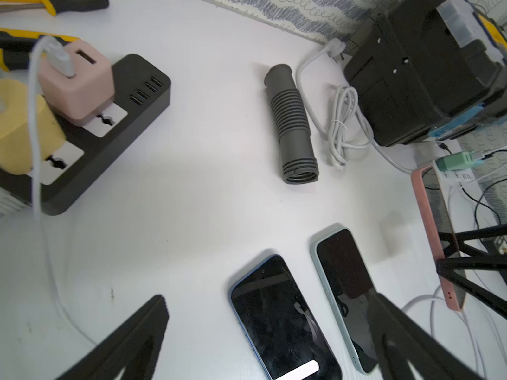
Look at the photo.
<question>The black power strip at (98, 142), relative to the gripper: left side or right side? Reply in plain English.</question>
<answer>Compared with the jaws, the black power strip at (98, 142) is off to the left.</answer>
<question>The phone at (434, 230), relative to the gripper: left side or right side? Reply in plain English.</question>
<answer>Compared with the jaws, the phone at (434, 230) is off to the right.</answer>
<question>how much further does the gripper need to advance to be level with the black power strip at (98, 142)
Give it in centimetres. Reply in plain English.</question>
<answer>The forward offset of the black power strip at (98, 142) from the gripper's fingertips along the tool axis is 11 cm.</answer>
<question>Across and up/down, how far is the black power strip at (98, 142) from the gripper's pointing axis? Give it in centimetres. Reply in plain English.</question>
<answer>The alignment correction needed for the black power strip at (98, 142) in the tool frame is 14 cm left and 4 cm up.</answer>
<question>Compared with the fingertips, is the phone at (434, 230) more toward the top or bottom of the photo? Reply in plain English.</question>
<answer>The phone at (434, 230) is nearer the top of the photo than the fingertips.</answer>
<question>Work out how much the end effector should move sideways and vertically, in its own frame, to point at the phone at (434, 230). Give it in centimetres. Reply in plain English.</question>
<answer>In the tool frame, pointing the fingers straight at the phone at (434, 230) calls for a shift of 20 cm right and 7 cm down.</answer>
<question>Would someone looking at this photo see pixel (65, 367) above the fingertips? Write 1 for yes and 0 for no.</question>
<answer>0.</answer>
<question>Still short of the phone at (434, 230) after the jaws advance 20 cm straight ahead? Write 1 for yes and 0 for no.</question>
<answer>0</answer>
